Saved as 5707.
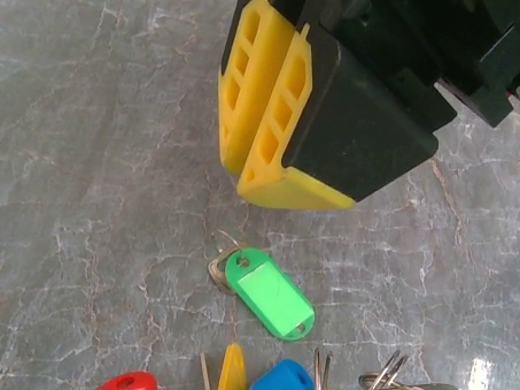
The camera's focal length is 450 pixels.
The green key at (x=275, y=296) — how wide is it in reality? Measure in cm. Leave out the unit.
2.2
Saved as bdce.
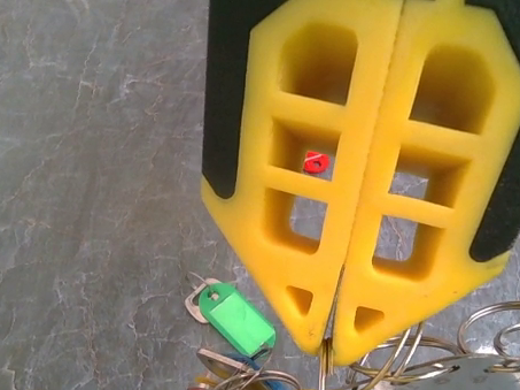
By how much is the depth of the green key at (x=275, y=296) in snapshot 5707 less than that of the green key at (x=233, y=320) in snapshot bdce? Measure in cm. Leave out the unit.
4.1
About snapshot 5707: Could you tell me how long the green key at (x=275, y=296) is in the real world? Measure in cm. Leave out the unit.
5.0
